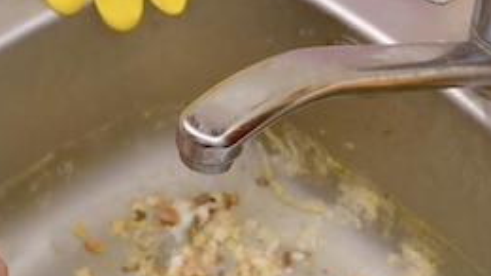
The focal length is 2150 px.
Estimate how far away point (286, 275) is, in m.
1.114
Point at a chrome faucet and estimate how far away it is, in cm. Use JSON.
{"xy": [467, 63], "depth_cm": 99.6}
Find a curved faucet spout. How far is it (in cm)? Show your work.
Pixel: (316, 84)
Edge pixels: (180, 125), (490, 53)
Span in pixels = sqrt((490 - 180)^2 + (125 - 53)^2) = 318 px
Actual span ≈ 13.6 cm
Distance = focal length * actual span / span in pixels = 2150 * 13.6 / 318 = 91.9 cm
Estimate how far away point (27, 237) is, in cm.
112.9
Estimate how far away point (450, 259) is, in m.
1.098
